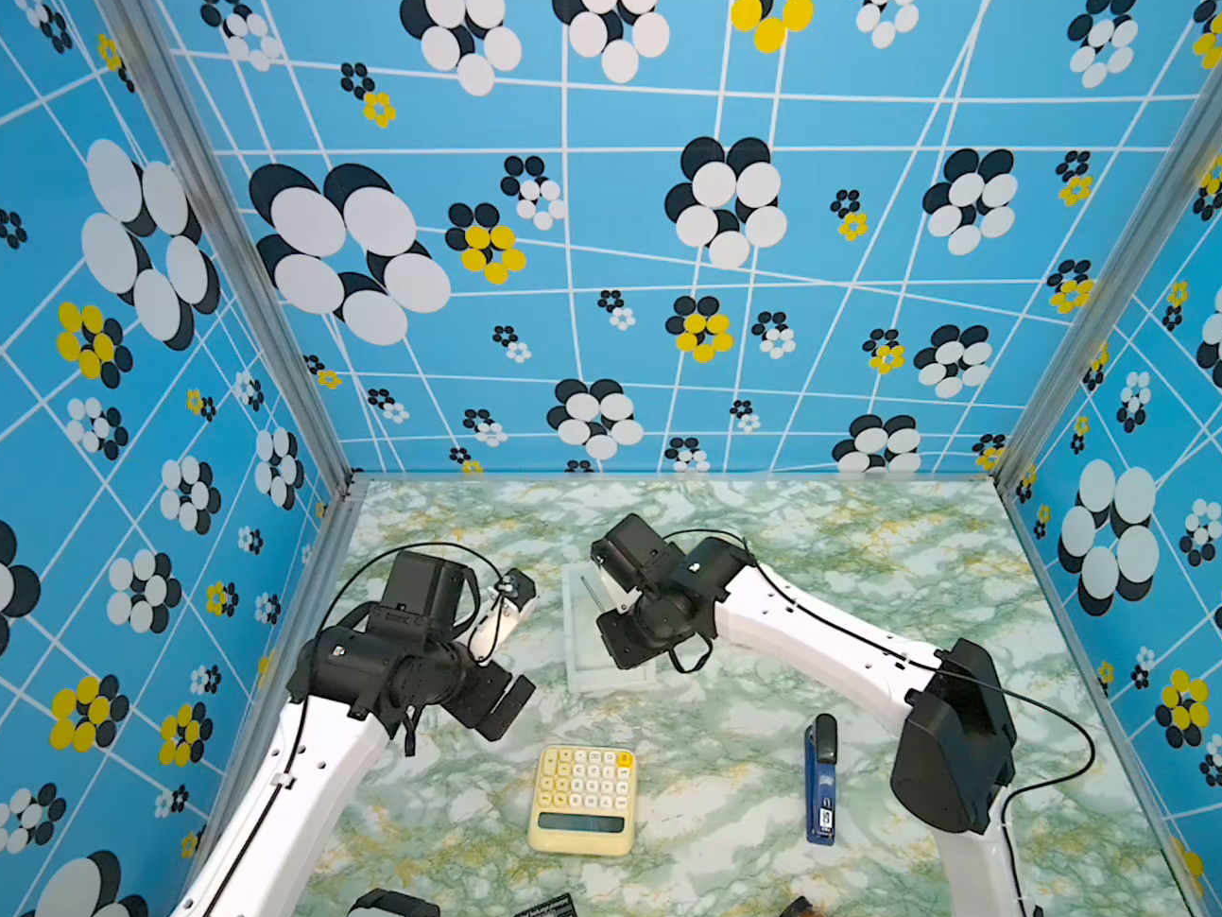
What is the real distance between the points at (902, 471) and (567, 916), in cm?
91.8
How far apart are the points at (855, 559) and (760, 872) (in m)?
0.51
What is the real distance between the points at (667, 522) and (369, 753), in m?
0.75
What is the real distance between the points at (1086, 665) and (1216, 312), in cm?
50.7
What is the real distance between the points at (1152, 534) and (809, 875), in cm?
64.0
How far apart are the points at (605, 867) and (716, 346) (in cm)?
75.1
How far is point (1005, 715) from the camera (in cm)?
53.9
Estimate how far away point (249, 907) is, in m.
0.40
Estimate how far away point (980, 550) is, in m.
1.12
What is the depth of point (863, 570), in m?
1.09
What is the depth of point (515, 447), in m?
1.23
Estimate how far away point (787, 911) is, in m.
0.76
